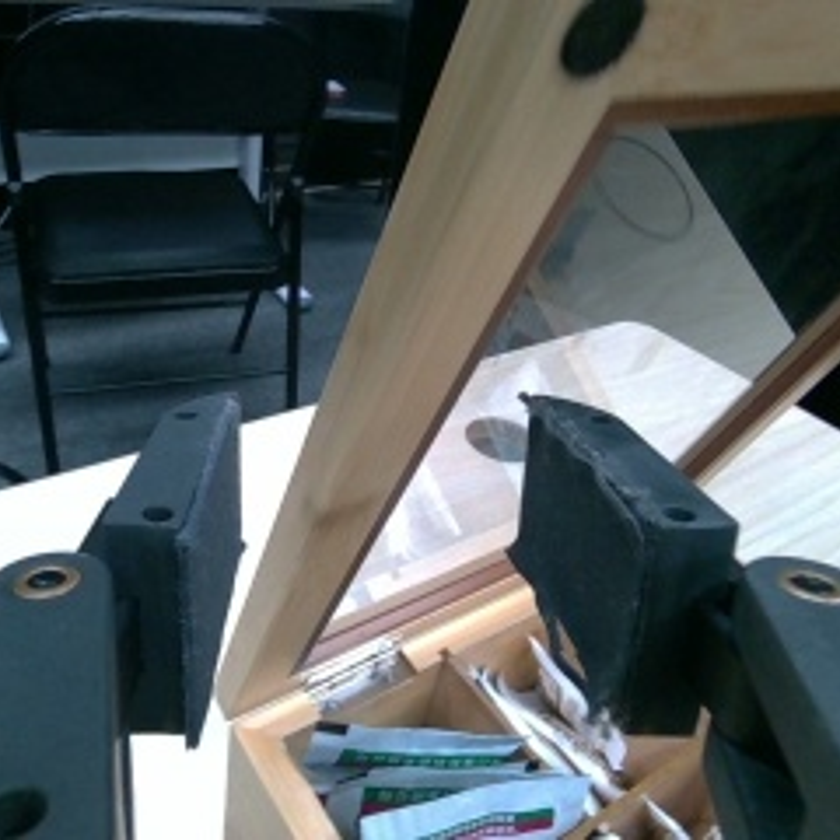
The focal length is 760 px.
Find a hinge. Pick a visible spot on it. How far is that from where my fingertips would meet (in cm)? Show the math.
Where the fingertips would meet: pixel (386, 470), depth: about 11.4 cm
Hinge: pixel (365, 670), depth: about 26.0 cm
Forward = object depth - fingertip depth = 26.0 - 11.4 = 14.6 cm
Right of the fingertips: about 0.5 cm
Down from the fingertips: about 7.8 cm
Total distance = sqrt(forward^2 + right^2 + down^2) = sqrt(14.6^2 + 0.5^2 + 7.8^2) = 16.6 cm
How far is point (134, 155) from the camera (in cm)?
147.0
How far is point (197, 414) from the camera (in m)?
0.10
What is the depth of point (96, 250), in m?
1.16
